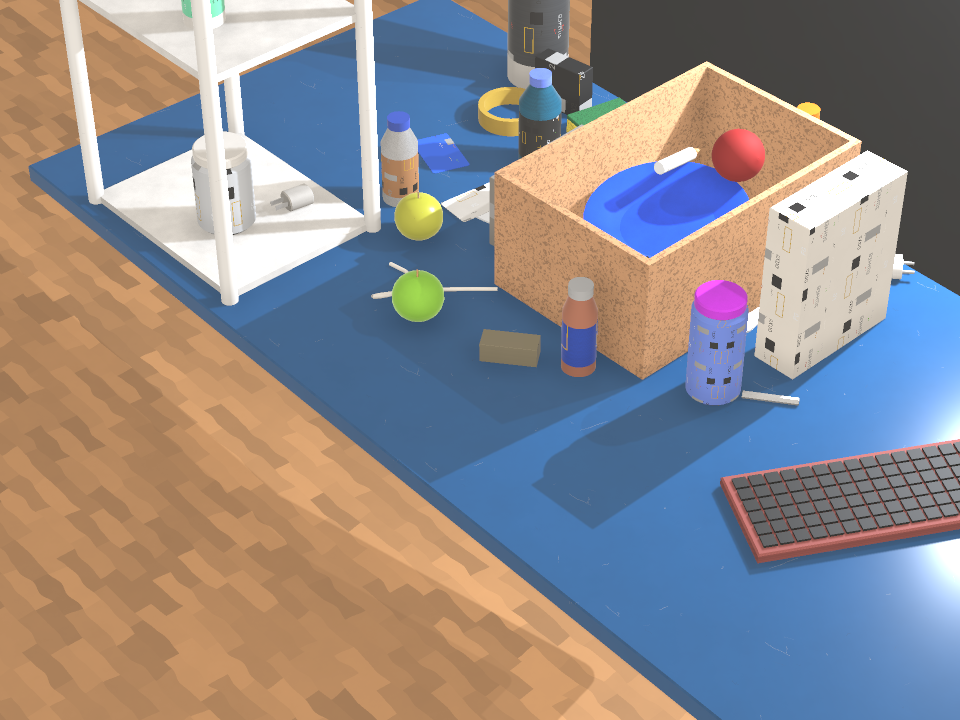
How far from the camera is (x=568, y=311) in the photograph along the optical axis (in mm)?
2456

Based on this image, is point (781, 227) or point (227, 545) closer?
point (781, 227)

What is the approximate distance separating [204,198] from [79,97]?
20.8 centimetres

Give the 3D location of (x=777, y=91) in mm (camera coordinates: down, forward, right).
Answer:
(-418, 3247, 463)

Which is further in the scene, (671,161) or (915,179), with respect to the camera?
(915,179)

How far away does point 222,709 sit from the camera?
10.426 feet

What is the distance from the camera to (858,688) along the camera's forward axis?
2.122m

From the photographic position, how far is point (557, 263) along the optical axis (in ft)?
8.283

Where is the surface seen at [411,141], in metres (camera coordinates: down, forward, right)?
(-0.286, 2.732, -0.090)

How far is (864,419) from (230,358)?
166.1 cm

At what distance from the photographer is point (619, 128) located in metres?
2.659

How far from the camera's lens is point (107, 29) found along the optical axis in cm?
475.7

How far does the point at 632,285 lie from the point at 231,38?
1.846 feet

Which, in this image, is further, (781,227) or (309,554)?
(309,554)

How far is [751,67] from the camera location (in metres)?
3.270

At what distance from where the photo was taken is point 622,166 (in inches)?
106.40

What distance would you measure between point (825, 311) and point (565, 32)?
0.702 metres
